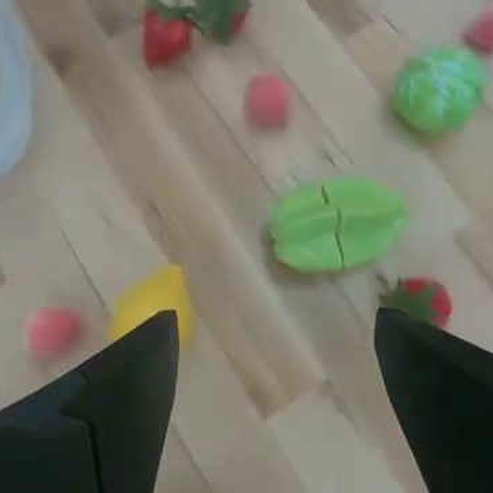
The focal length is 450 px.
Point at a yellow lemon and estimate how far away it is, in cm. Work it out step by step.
Position in the image: (159, 295)
Opposite edges: (118, 300), (190, 306)
Size in the image = sqrt((190 - 118)**2 + (306 - 300)**2) = 72 px
Physical size ~ 3.8 cm
Depth = focal length * physical size / size in the image = 450 * 3.8 / 72 = 23.8 cm
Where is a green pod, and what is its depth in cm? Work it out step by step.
Position in the image: (338, 218)
Opposite edges: (272, 237), (405, 209)
Size in the image = sqrt((405 - 272)**2 + (237 - 209)**2) = 136 px
Physical size ~ 7.6 cm
Depth = focal length * physical size / size in the image = 450 * 7.6 / 136 = 25.1 cm
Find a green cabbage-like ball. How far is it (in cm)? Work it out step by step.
Position in the image: (443, 77)
Opposite edges: (396, 89), (484, 89)
Size in the image = 484 - 396 = 88 px
Physical size ~ 4.8 cm
Depth = focal length * physical size / size in the image = 450 * 4.8 / 88 = 24.5 cm
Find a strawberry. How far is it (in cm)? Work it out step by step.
Position in the image: (418, 296)
Opposite edges: (394, 287), (450, 308)
Size in the image = sqrt((450 - 394)**2 + (308 - 287)**2) = 60 px
Physical size ~ 3.0 cm
Depth = focal length * physical size / size in the image = 450 * 3.0 / 60 = 22.5 cm
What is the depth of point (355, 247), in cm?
23.9
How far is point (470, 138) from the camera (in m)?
0.29
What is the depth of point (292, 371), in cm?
25.3
